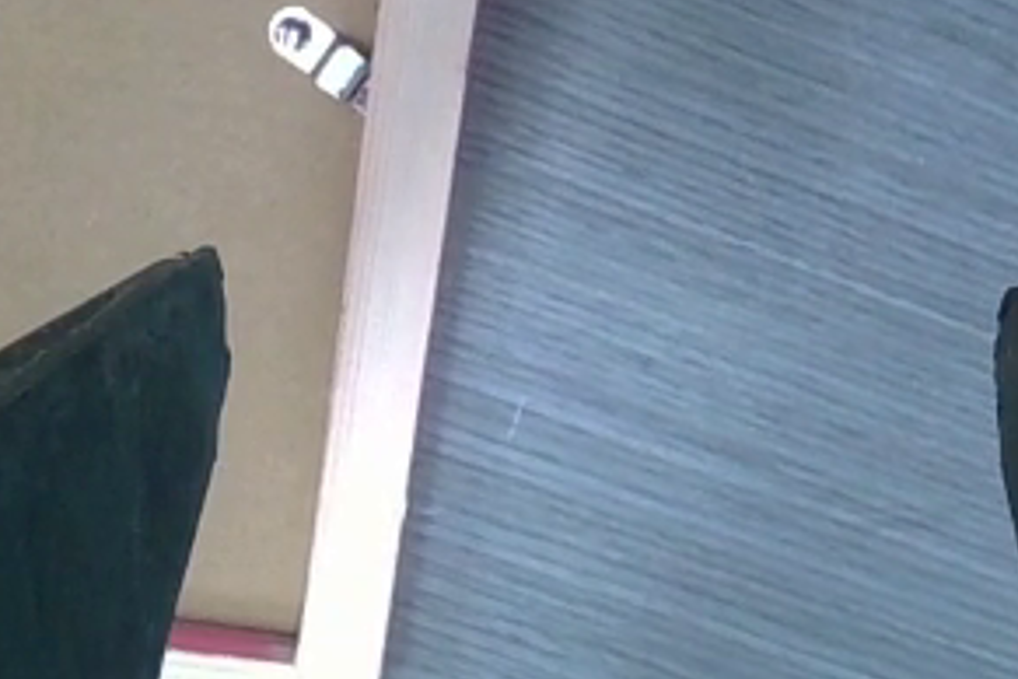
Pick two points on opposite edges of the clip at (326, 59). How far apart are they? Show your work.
Actual span: about 1.9 cm
Opposite edges: (270, 20), (367, 89)
Span in pixels = sqrt((367 - 270)^2 + (89 - 20)^2) = 119 px
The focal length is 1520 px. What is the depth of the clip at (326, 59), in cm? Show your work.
Depth = focal length * actual span / span in pixels = 1520 * 1.9 / 119 = 24.3 cm
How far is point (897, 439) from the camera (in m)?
0.264
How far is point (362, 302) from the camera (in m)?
0.237
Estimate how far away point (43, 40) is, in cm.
23.4
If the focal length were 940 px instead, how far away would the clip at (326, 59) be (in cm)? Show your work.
Depth = focal length * actual span / span in pixels = 940 * 1.9 / 119 = 15.0 cm
